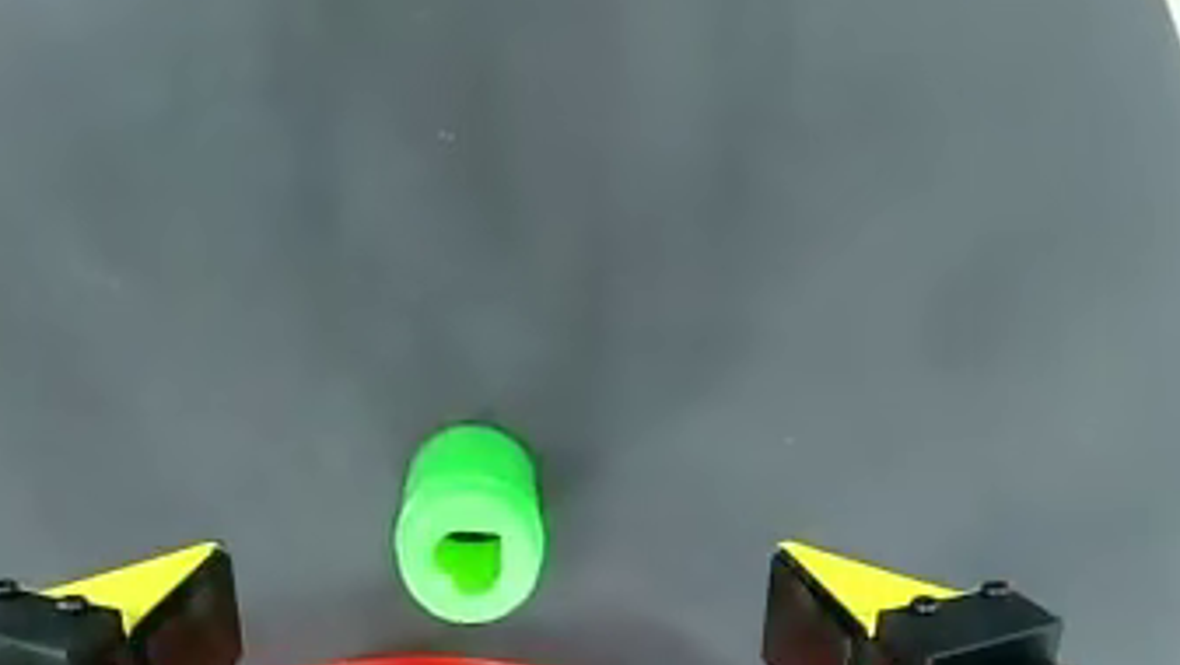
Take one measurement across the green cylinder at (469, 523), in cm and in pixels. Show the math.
Physical size ≈ 2.2 cm
Opposite edges: (397, 523), (540, 523)
Apparent size = 540 − 397 = 143 px
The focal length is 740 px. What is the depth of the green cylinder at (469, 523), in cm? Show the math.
Depth = focal length × physical size ÷ apparent size = 740 × 2.2 ÷ 143 = 11.4 cm
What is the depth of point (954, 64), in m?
0.17
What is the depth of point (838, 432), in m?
0.17
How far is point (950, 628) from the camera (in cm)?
6.7
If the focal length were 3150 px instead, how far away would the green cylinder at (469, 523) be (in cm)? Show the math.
Depth = focal length × physical size ÷ apparent size = 3150 × 2.2 ÷ 143 = 48.5 cm
